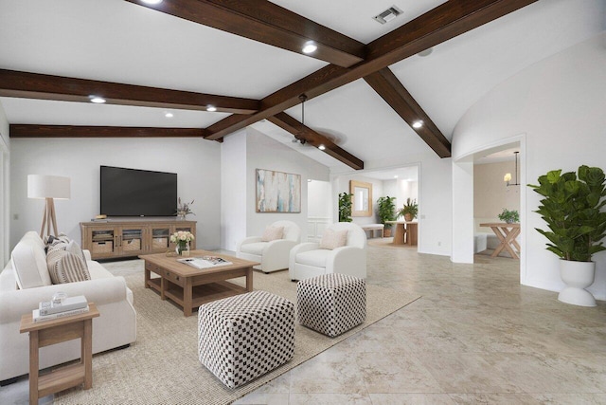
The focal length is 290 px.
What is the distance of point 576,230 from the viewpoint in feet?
10.5

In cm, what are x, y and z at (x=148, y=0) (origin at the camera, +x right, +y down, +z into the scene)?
(-115, -149, 218)

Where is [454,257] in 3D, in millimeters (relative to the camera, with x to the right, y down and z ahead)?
(3050, 1102, 5910)

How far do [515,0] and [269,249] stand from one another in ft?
13.3

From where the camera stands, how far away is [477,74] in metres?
4.27

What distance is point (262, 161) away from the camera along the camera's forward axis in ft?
24.1

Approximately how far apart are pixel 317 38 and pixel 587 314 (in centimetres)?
391

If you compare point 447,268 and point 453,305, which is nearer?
point 453,305

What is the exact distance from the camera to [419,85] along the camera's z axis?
4.66 metres

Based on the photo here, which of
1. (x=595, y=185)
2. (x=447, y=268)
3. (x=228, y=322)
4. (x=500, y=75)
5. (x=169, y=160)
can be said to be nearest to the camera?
(x=228, y=322)

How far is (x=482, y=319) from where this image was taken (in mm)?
2852

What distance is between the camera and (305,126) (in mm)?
6949

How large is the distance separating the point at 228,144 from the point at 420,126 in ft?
15.0

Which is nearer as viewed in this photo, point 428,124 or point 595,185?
point 595,185

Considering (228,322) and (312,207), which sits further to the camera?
(312,207)

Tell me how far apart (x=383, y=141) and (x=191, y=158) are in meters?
4.64

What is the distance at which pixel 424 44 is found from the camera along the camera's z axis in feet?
10.2

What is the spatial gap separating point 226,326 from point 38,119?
544 cm

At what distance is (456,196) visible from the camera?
5.89 metres

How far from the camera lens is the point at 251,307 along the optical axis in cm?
194

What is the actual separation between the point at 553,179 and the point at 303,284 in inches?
122

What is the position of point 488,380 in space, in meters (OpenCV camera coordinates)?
(1.17, 1.12, 1.85)

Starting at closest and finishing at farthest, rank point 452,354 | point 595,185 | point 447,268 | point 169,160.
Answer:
point 452,354
point 595,185
point 447,268
point 169,160
